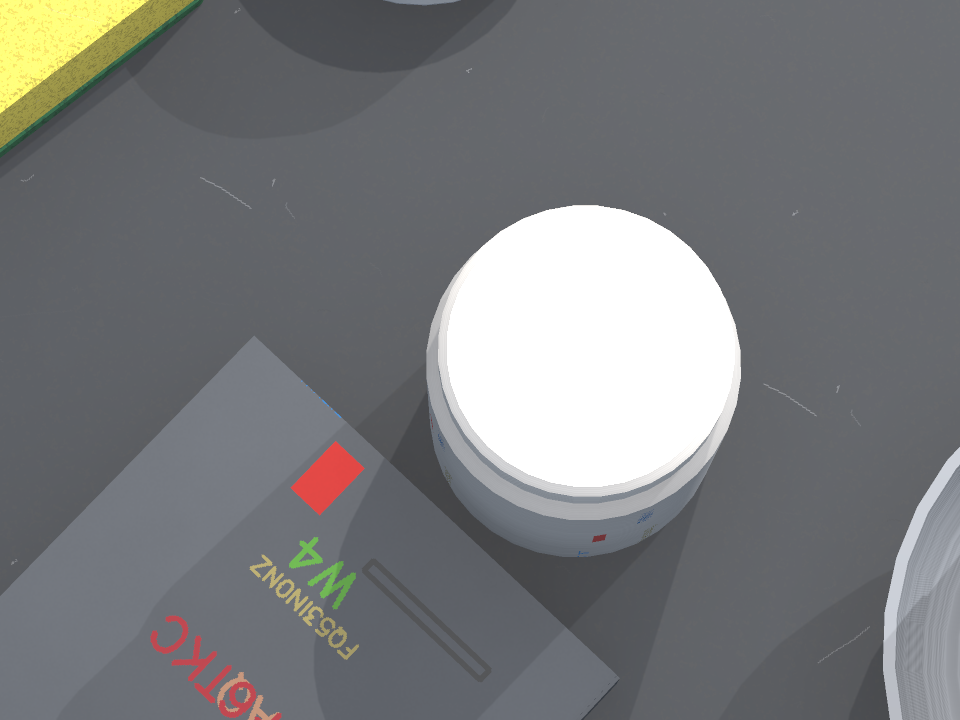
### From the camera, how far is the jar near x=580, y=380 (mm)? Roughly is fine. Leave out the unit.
713

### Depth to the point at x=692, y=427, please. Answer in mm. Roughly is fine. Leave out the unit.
711

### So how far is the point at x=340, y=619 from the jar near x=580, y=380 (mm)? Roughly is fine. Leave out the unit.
108

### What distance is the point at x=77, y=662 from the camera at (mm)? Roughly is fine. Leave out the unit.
778

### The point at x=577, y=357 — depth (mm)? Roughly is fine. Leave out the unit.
714

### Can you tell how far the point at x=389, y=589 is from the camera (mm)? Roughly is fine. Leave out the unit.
782

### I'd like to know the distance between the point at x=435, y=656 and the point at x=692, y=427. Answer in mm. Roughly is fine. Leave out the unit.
108

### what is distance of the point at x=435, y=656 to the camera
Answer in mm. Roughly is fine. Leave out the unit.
778

